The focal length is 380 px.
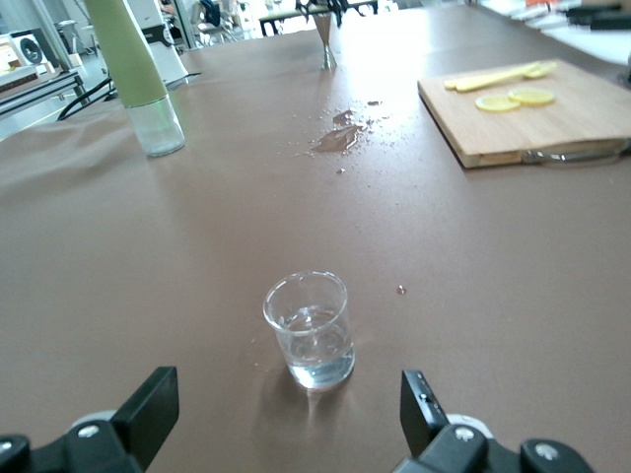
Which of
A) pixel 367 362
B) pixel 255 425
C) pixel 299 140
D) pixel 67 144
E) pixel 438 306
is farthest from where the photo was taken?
pixel 67 144

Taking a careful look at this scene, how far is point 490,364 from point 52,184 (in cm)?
66.3

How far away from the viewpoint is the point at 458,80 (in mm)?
614

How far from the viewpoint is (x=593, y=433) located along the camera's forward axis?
0.191 m

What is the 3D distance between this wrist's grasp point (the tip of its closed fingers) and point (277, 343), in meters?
0.110

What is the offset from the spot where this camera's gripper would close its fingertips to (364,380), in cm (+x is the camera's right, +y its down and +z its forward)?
(3.9, 2.9, 7.3)

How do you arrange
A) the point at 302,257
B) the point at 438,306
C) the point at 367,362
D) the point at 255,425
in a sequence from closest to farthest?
the point at 255,425
the point at 367,362
the point at 438,306
the point at 302,257

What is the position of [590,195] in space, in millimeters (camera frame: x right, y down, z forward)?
(253, -40, 351)

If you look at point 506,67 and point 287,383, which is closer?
point 287,383

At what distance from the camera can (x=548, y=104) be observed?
49.4cm

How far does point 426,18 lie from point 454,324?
138.1 cm

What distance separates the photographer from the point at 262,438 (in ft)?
0.714

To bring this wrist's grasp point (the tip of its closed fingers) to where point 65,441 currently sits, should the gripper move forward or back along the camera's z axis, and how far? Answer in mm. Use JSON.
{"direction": "back", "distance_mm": 62}

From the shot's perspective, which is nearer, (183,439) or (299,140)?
(183,439)

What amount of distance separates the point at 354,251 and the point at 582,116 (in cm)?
34.1

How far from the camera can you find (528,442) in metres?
0.101

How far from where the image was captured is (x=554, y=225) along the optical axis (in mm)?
326

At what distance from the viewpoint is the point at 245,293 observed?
32.0 cm

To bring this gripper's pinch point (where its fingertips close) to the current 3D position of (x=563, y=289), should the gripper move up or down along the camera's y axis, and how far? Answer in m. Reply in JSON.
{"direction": "up", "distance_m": 0.023}

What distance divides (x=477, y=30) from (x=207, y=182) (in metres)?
0.927

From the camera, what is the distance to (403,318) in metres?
0.270

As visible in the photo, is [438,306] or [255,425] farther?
[438,306]

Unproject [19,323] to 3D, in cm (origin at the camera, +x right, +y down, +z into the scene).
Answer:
(-26.6, 7.6, 33.6)

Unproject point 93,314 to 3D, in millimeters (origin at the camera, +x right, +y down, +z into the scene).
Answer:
(-196, 67, 329)

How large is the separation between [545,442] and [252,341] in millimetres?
209

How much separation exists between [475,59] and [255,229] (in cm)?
67.0

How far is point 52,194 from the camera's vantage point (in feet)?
1.859
